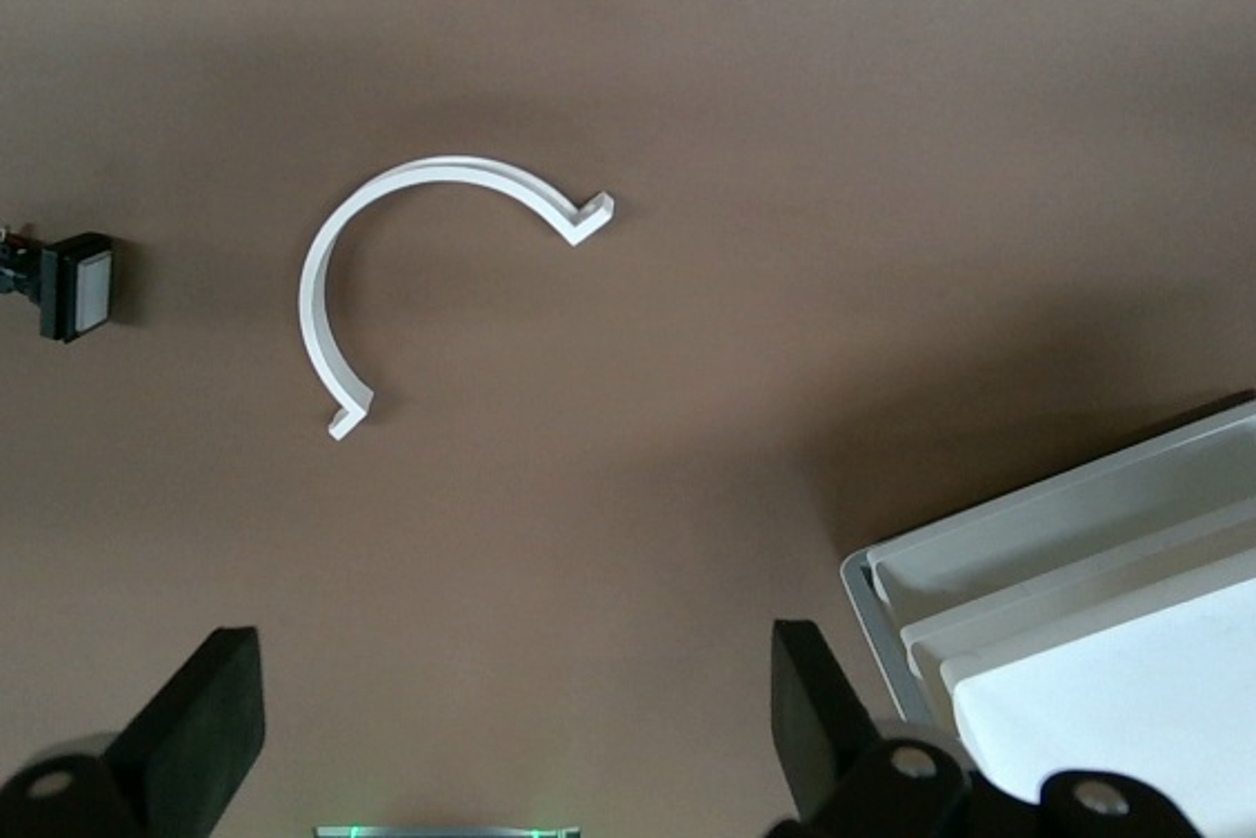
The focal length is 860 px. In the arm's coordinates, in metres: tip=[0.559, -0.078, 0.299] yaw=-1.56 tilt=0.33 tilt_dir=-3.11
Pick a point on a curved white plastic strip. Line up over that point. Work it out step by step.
Curved white plastic strip: pixel (496, 176)
Spot straight below the gripper: (547, 210)
Offset right in the picture ≈ -0.024 m
Offset up in the picture ≈ 0.016 m
Picture right, in the arm's axes = (cos(yaw), sin(yaw)) = (cos(-1.56), sin(-1.56)) = (0.011, -1.000)
Picture up, in the arm's axes = (-sin(yaw), cos(yaw)) = (1.000, 0.011)
Move = offset right * picture right + offset up * picture up = -0.024 * (0.011, -1.000) + 0.016 * (1.000, 0.011) = (0.016, 0.024) m
Goal = tip + move = (0.559, -0.078) + (0.016, 0.024) = (0.575, -0.054) m
Distance to move = sqrt(0.016^2 + 0.024^2) = 0.029 m
Lined up to begin with (within 0.02 m)? 0.029 >= 0.02, so no
